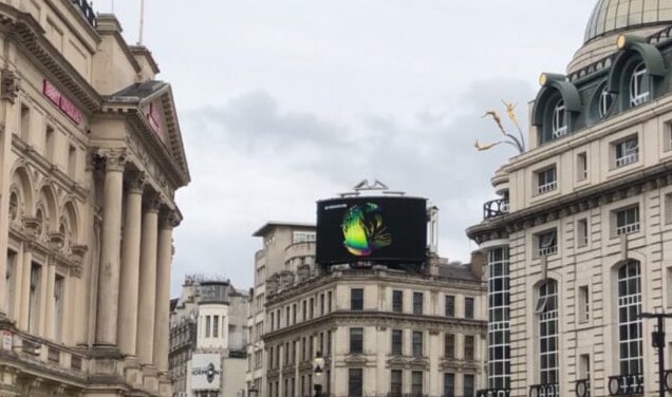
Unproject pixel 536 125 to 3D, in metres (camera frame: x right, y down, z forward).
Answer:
(10.51, -3.87, 76.51)

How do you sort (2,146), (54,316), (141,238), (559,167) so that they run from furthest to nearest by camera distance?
(559,167) > (141,238) > (54,316) > (2,146)

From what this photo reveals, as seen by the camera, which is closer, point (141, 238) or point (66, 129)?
point (66, 129)

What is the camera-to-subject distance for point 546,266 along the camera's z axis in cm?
7220

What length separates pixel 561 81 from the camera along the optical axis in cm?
7436

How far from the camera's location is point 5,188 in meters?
43.3

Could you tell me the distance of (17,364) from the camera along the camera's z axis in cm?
4264

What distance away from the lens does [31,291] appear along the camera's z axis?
4857 cm

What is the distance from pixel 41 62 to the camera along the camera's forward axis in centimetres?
4713

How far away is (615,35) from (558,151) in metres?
9.38

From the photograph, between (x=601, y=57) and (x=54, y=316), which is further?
(x=601, y=57)

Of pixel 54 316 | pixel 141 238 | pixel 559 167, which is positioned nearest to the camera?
pixel 54 316

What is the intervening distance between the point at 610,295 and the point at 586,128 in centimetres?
907

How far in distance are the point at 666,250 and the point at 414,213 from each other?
19.1 m

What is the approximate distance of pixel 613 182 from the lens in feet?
218

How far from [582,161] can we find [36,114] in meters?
31.7

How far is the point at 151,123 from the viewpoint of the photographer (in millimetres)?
59093

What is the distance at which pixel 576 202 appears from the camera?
69.6 m

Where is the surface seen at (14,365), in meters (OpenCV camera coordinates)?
(-9.15, 4.78, 42.36)

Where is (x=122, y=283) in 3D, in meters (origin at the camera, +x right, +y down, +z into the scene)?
(-8.38, 3.35, 58.10)

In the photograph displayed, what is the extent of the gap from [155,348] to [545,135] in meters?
23.8

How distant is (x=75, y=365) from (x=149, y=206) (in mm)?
12007

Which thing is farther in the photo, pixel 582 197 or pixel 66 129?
pixel 582 197
